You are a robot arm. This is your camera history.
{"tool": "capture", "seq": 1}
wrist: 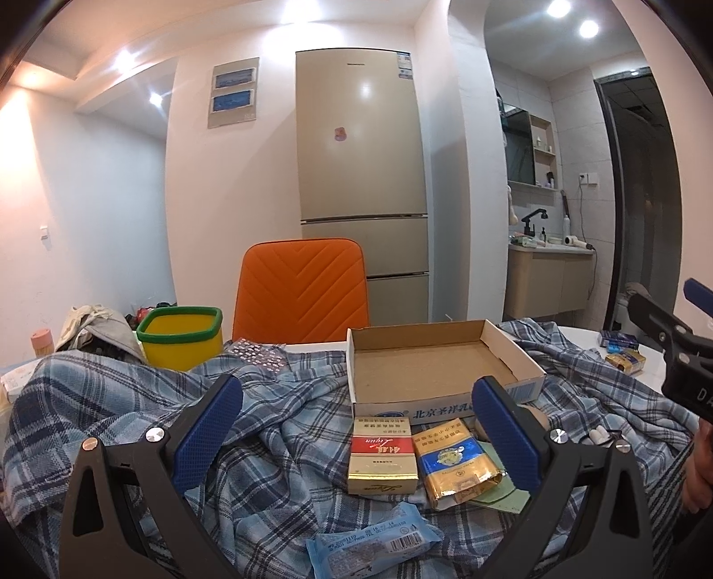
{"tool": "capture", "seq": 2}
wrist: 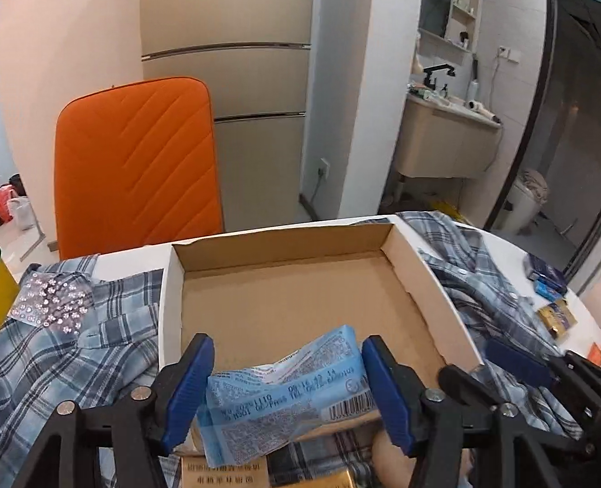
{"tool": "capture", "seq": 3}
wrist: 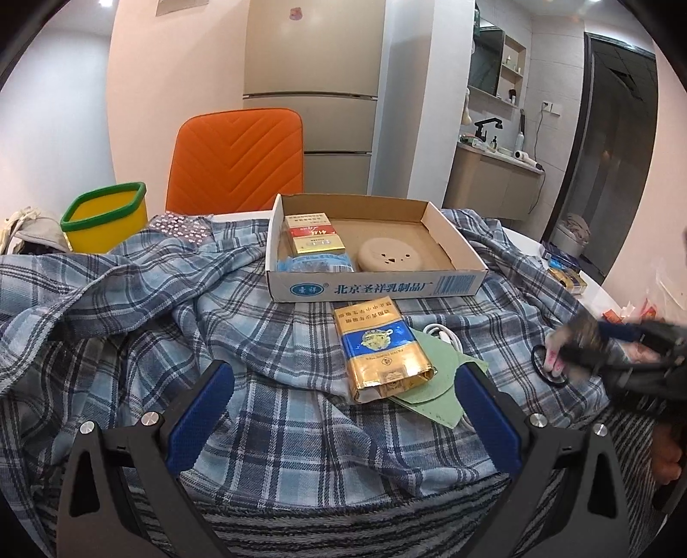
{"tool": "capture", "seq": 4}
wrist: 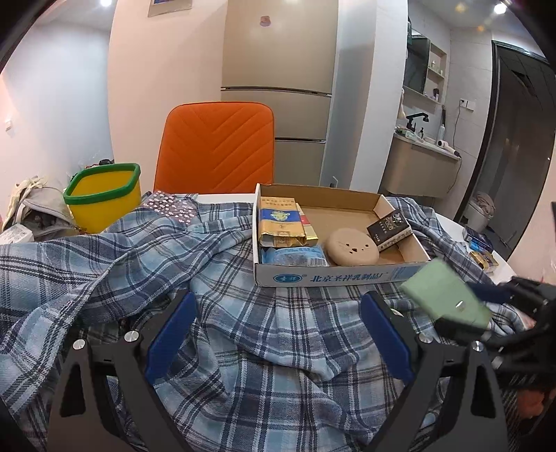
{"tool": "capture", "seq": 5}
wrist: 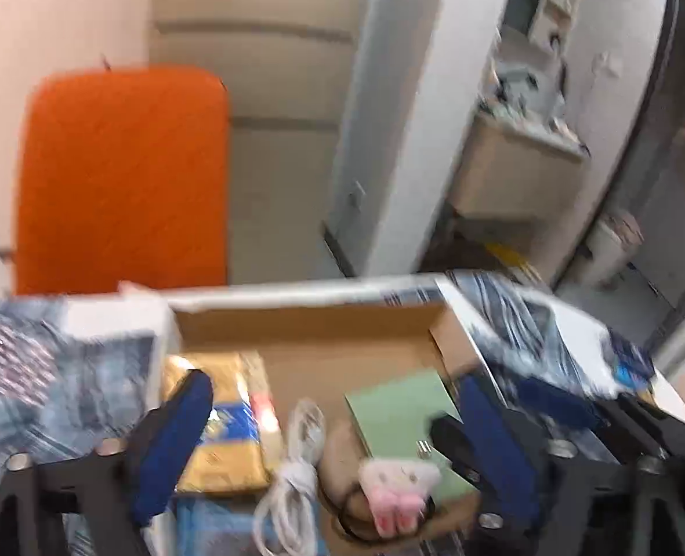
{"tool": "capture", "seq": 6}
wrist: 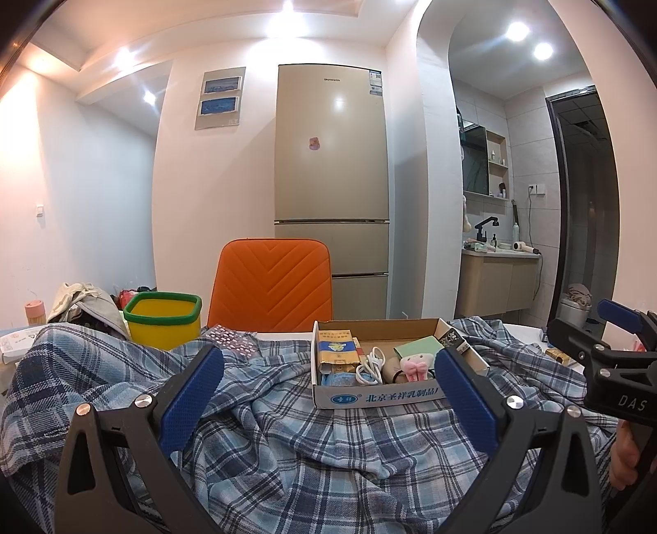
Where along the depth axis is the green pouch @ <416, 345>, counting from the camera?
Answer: 1.2 feet
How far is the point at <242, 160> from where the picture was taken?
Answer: 4.7 feet
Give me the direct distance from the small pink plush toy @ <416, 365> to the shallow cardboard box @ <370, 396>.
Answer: 0.2 feet
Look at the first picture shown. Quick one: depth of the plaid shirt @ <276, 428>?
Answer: 0.8 feet
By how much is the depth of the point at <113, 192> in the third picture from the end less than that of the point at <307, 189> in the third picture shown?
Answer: 2.6 feet
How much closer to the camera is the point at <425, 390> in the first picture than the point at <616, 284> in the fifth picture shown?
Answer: 6.3 feet
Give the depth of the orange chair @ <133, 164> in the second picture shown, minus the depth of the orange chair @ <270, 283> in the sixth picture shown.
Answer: -0.9 feet
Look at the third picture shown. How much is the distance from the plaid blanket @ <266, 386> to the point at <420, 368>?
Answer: 0.4 feet
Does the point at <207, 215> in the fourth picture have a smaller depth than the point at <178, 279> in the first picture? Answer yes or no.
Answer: yes
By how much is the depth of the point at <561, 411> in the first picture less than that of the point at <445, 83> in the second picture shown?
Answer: 3.8 feet
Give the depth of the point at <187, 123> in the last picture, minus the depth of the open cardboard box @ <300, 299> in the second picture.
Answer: 3.5 feet
